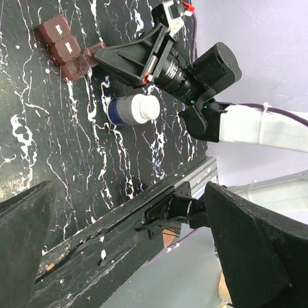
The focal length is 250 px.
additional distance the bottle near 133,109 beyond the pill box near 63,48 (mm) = 61
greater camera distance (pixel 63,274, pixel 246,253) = pixel 63,274
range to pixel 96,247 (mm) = 444
